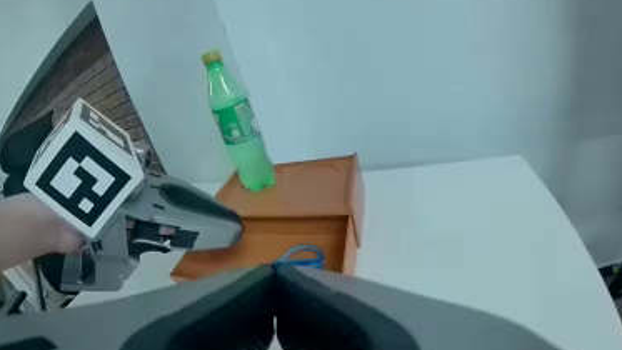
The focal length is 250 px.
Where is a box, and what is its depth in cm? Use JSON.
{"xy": [316, 202], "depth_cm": 34.9}
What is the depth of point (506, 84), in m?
0.461
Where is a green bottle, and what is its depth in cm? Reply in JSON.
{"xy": [230, 105], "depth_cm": 36.6}
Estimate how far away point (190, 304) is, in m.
0.072
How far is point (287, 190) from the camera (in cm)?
39.9
